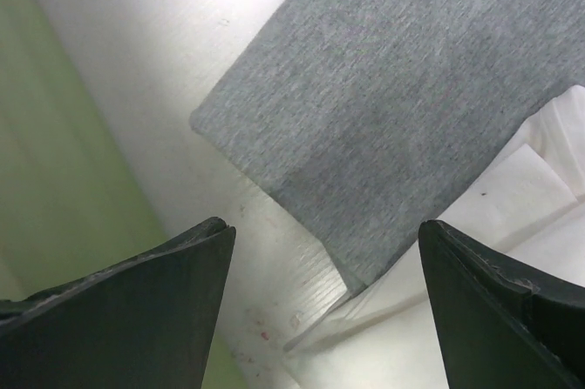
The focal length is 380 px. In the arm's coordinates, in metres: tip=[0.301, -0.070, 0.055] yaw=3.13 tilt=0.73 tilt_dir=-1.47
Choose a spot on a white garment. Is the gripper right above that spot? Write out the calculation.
White garment: at (582, 202)
Spot straight below the gripper: (333, 205)
Error right in the picture ≈ 0.112 m
Error up in the picture ≈ 0.005 m
Picture right, in the arm's axes = (cos(yaw), sin(yaw)) = (cos(3.13), sin(3.13)) = (-1.000, 0.012)
Picture up, in the arm's axes = (-sin(yaw), cos(yaw)) = (-0.012, -1.000)
Move = error right × picture right + error up × picture up = 0.112 × (-1.000, 0.012) + 0.005 × (-0.012, -1.000) = (-0.112, -0.004) m
Target = tip + move = (0.301, -0.070) + (-0.112, -0.004) = (0.189, -0.074) m
Length of the move = √((-0.112)² + (-0.004)²) = 0.112 m
Lined up (within 0.02 m)? 0.112 ≥ 0.02, so no
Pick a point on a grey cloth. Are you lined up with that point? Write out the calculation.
Grey cloth: at (395, 71)
Spot straight below the gripper: (333, 205)
Error right in the picture ≈ 0.028 m
Error up in the picture ≈ 0.063 m
Picture right, in the arm's axes = (cos(yaw), sin(yaw)) = (cos(3.13), sin(3.13)) = (-1.000, 0.012)
Picture up, in the arm's axes = (-sin(yaw), cos(yaw)) = (-0.012, -1.000)
Move = error right × picture right + error up × picture up = 0.028 × (-1.000, 0.012) + 0.063 × (-0.012, -1.000) = (-0.029, -0.063) m
Target = tip + move = (0.301, -0.070) + (-0.029, -0.063) = (0.272, -0.133) m
Length of the move = √((-0.029)² + (-0.063)²) = 0.069 m
Lined up (within 0.02 m)? 0.069 ≥ 0.02, so no
